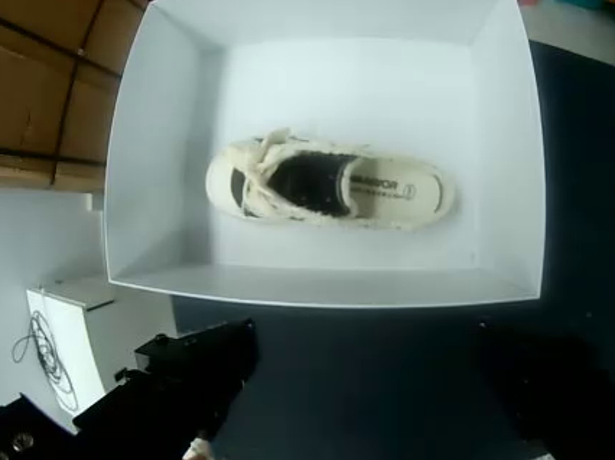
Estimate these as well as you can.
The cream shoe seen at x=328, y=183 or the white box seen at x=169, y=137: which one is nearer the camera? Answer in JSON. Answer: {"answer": "cream shoe"}
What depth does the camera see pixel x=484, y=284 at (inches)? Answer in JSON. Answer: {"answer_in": 9.3}
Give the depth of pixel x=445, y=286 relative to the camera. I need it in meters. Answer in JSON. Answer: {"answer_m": 0.249}
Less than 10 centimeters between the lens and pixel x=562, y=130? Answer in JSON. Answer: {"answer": false}
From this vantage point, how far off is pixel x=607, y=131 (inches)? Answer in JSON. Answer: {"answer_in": 10.4}
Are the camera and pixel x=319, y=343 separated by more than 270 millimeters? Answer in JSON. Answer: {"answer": true}
